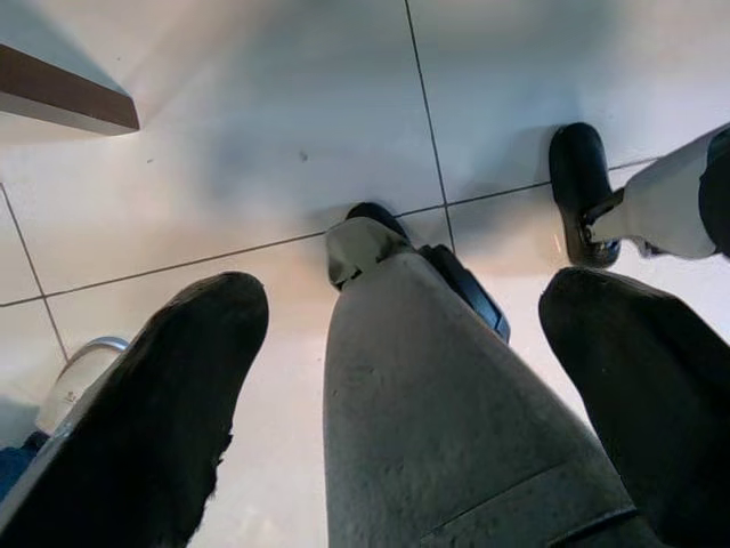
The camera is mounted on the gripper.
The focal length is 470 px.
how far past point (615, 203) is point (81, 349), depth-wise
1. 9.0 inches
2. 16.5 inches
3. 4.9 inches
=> 3
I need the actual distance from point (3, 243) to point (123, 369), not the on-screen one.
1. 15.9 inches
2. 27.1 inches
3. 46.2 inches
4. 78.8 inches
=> 2
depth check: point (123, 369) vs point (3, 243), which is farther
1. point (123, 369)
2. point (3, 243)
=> 2
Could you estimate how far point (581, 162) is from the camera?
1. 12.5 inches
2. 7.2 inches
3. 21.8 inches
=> 3
